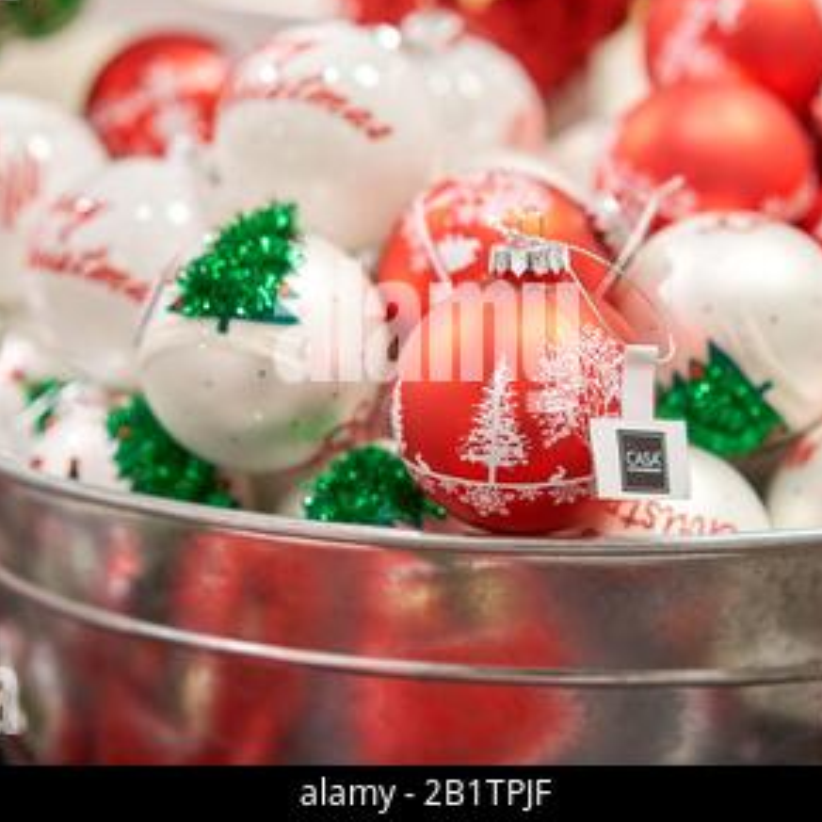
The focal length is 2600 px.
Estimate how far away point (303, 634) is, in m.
0.859
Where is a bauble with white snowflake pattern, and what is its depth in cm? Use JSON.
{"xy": [509, 399], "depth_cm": 79.8}
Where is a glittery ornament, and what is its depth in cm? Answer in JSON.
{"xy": [749, 329], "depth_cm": 89.2}
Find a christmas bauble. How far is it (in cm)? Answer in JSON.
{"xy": [264, 346], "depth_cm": 86.4}
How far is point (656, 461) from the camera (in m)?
0.793
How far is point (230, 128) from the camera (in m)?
0.956
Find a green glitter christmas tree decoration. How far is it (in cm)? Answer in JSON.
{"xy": [368, 492], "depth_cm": 86.5}
